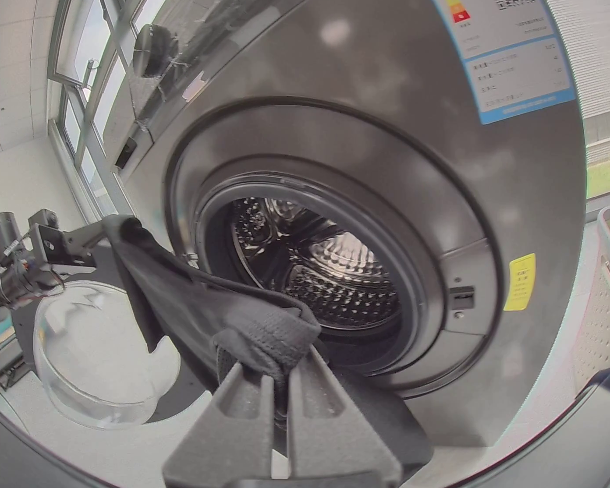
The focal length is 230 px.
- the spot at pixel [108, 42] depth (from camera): 894 mm
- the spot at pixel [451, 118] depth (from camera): 107 mm
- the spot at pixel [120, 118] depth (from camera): 232 mm
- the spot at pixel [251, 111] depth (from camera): 160 mm
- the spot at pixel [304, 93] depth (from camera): 133 mm
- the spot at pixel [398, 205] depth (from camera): 162 mm
